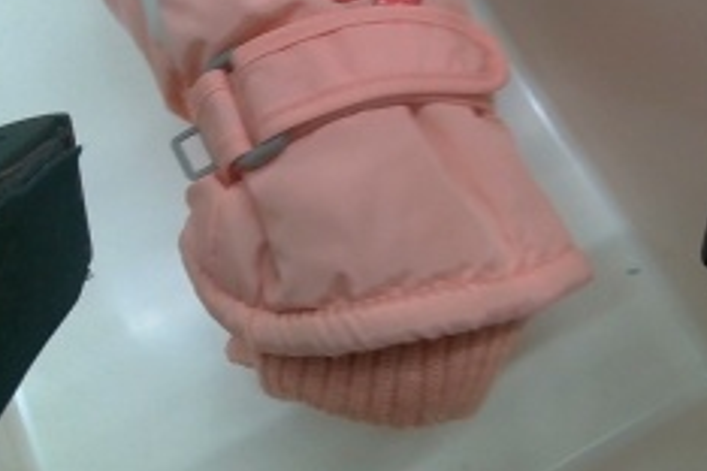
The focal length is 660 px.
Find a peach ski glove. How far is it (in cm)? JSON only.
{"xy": [348, 143], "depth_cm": 13.0}
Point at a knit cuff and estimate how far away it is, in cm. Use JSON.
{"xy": [388, 375], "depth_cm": 13.4}
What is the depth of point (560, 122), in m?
0.228
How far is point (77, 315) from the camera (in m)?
0.210
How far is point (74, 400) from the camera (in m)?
0.204
